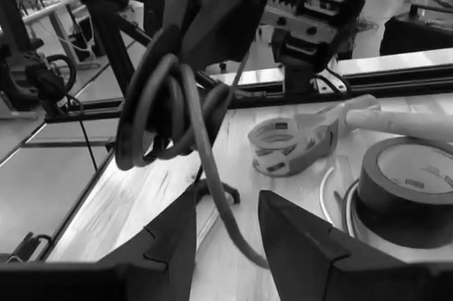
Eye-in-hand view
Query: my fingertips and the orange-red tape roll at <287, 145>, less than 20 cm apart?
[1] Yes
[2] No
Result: 2
